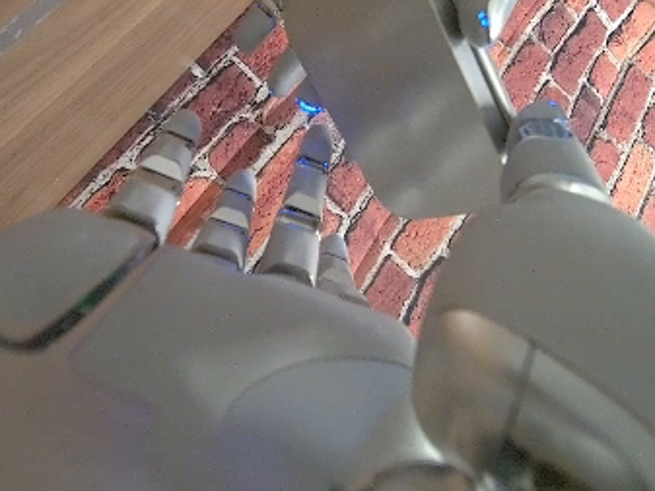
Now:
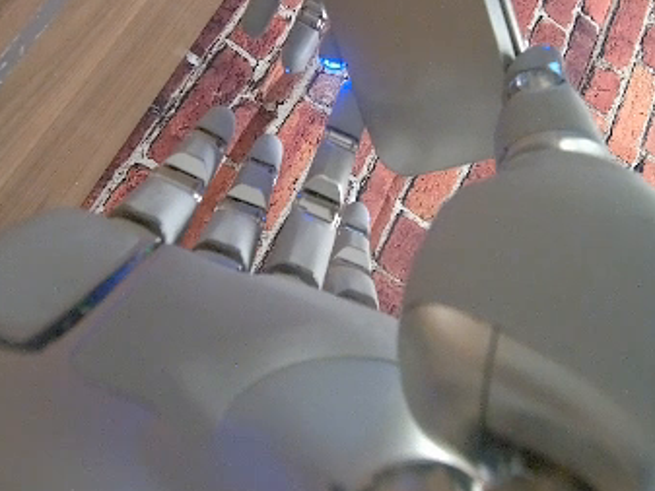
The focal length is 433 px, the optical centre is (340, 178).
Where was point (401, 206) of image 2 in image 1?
[389, 250]
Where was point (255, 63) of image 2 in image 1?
[259, 84]
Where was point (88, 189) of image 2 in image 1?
[69, 187]
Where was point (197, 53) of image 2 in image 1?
[202, 66]
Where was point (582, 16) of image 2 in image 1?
[587, 86]
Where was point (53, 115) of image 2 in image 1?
[42, 105]
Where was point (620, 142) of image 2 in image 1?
hidden
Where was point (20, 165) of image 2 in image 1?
out of view
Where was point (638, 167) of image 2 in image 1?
hidden
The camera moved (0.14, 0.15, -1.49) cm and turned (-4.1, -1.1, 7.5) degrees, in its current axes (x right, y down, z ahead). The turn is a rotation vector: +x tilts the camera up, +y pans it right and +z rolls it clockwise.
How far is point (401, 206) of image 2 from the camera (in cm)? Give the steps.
Match in image 1: (389, 250)
Lens distortion: small
Without the rotation = (389, 250) rotated by (4.1, 1.1, -7.5) degrees = (404, 211)
Shift in y = 211 - 206 = 5 px, too small to triangulate
Estimated depth ≈ 62.5 cm
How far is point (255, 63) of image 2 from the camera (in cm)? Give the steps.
Match in image 1: (259, 84)
Lens distortion: small, but non-square pixels can throw off triangulation
Estimated depth ≈ 61.2 cm
